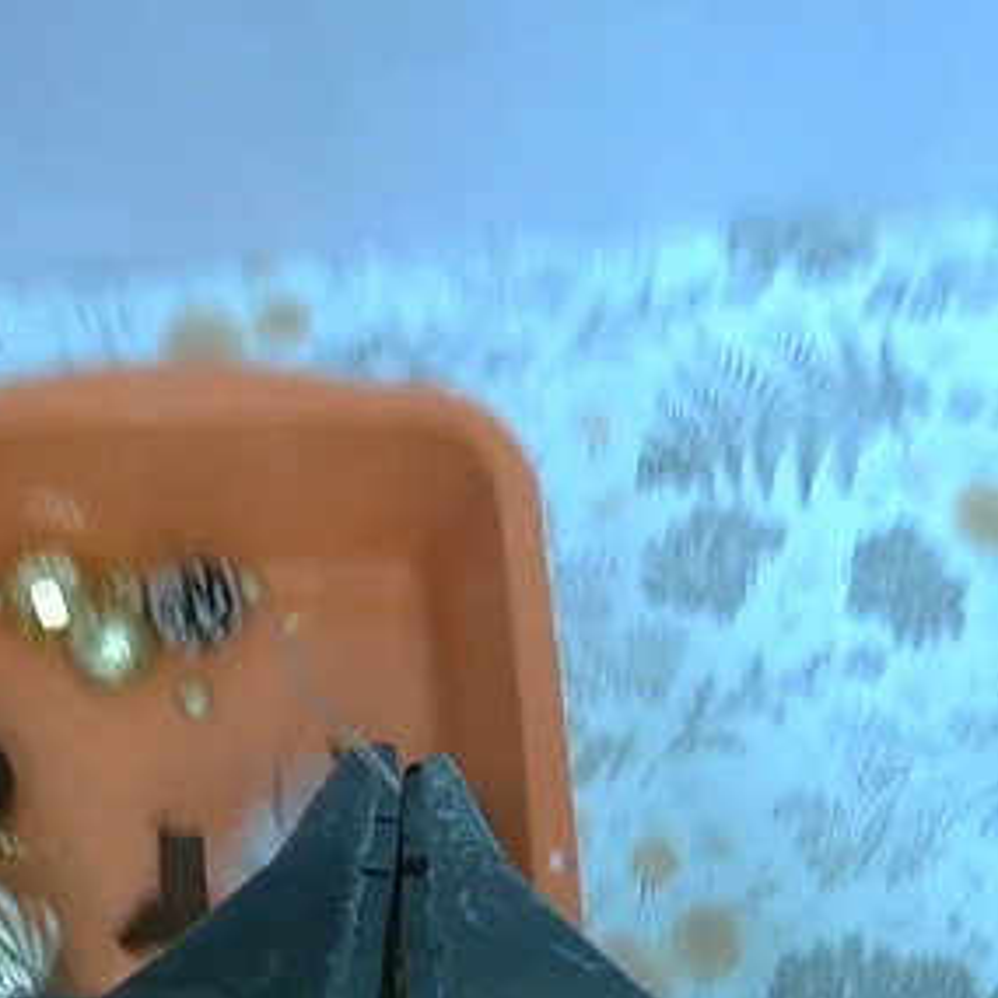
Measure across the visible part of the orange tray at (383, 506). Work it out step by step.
Real span ~ 21.2 cm
Opposite edges: (91, 372), (140, 902)
Span in pixels = sqrt((140 - 91)**2 + (902 - 372)**2) = 532 px
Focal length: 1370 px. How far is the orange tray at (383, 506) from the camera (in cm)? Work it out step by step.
Depth = focal length * real span / span in pixels = 1370 * 21.2 / 532 = 54.6 cm
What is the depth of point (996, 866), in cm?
57.9
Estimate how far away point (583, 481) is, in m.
0.643
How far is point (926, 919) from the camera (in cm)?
56.9
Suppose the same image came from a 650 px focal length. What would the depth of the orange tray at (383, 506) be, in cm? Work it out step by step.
Depth = focal length * real span / span in pixels = 650 * 21.2 / 532 = 25.9 cm
